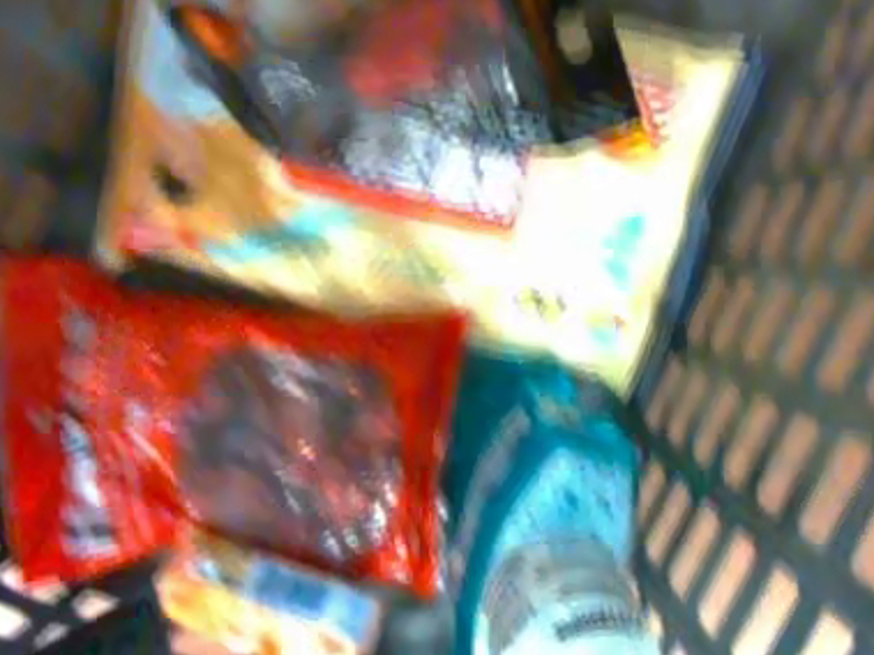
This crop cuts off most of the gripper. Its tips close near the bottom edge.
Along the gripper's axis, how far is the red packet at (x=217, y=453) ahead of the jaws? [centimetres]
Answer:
Approximately 15.2 centimetres
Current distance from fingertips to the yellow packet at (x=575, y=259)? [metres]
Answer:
Approximately 0.189 metres
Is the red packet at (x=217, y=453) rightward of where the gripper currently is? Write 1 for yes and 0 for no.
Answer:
0
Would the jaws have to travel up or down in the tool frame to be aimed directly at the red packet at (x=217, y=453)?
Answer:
Down
